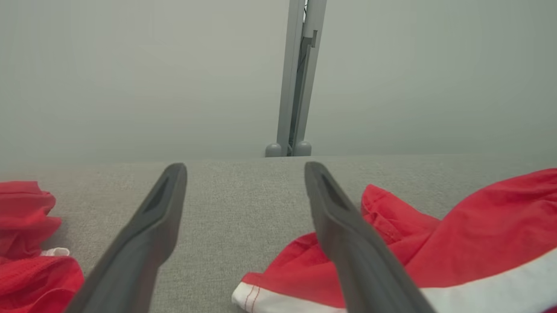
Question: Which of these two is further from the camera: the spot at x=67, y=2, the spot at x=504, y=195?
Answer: The spot at x=67, y=2 is the more distant one.

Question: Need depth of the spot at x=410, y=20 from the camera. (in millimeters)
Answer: Its depth is about 629 millimeters.

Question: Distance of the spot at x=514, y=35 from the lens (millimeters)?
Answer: Estimated at 680 millimeters.

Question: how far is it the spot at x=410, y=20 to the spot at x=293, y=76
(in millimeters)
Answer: That's roughly 267 millimeters.

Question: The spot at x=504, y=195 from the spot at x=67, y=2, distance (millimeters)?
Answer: My estimate is 694 millimeters.

